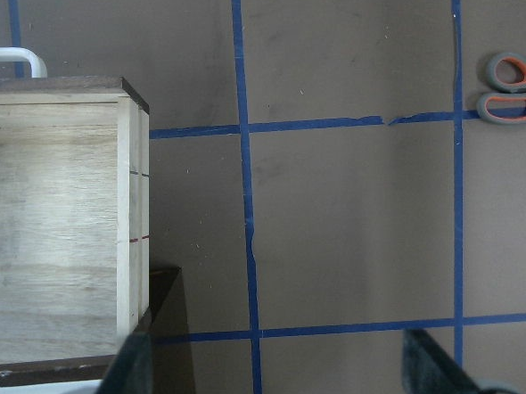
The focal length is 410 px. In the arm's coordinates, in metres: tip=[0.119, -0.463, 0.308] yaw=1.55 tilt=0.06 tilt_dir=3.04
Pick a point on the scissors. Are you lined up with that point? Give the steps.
Scissors: pixel (513, 89)
Going straight down, the gripper lands at: (254, 229)
Gap right in the image: about 0.283 m
Gap up in the image: about 0.148 m
Image right, in the arm's axes = (cos(yaw), sin(yaw)) = (cos(1.55), sin(1.55)) = (0.021, 1.000)
Image up, in the arm's axes = (-sin(yaw), cos(yaw)) = (-1.000, 0.021)
Move = gap right * image right + gap up * image up = 0.283 * (0.021, 1.000) + 0.148 * (-1.000, 0.021) = (-0.142, 0.286) m
Goal = tip + move = (0.119, -0.463) + (-0.142, 0.286) = (-0.023, -0.177) m
Length of the move = sqrt((-0.142)^2 + 0.286^2) = 0.319 m
Lined up (within 0.02 m)? 0.319 >= 0.02, so no
